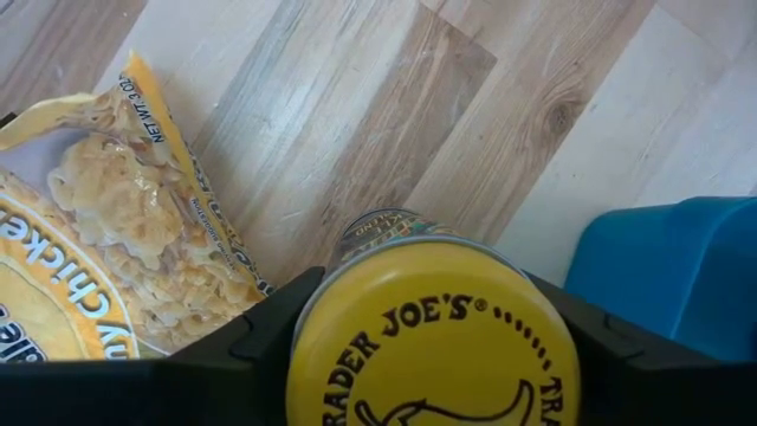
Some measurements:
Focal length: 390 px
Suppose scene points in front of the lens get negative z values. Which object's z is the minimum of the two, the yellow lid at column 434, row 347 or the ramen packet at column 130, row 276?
The ramen packet

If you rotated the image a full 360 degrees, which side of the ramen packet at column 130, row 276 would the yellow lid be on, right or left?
Right

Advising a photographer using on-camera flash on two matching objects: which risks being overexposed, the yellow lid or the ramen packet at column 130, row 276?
The yellow lid

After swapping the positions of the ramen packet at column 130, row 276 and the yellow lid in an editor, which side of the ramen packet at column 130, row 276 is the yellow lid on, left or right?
Left

